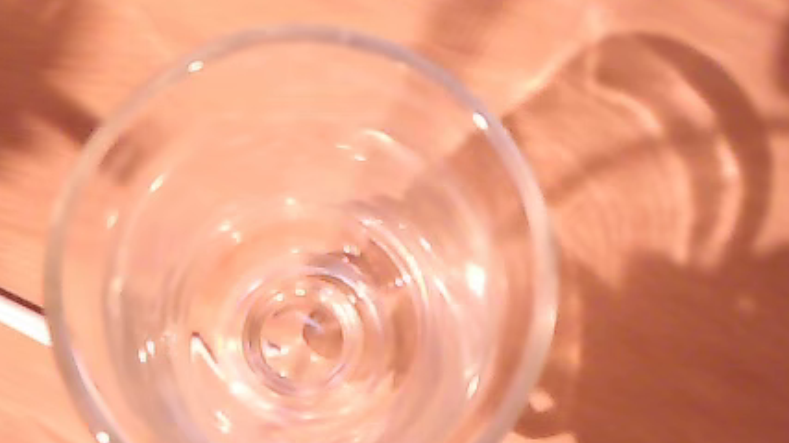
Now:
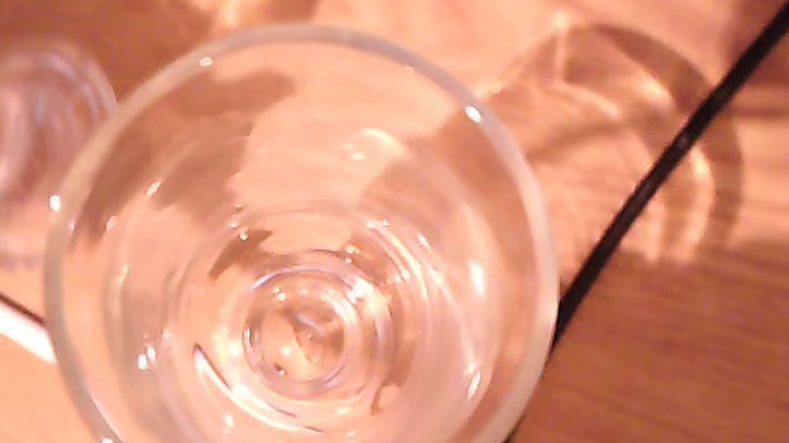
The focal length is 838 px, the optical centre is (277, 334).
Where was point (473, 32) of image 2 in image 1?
out of view
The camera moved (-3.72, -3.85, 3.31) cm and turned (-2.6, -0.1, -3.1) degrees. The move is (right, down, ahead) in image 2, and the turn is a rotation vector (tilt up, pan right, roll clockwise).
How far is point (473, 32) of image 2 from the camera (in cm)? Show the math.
Match in image 1: out of view, so can't triangulate
Depth by eye ≈ 20.9 cm
